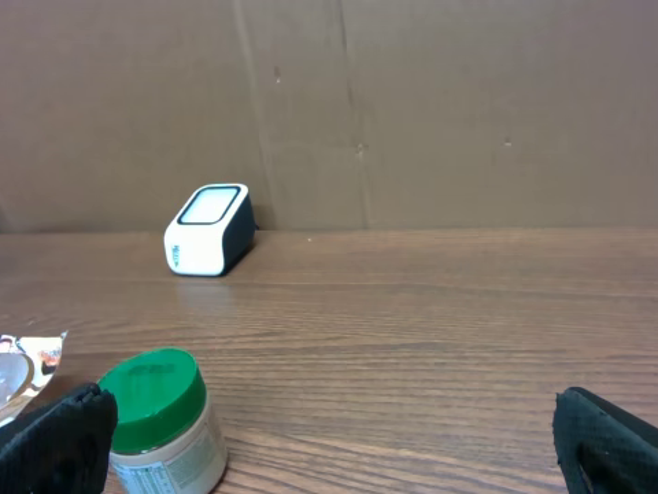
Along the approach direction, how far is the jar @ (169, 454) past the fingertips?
4.4 in
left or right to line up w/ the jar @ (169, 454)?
left
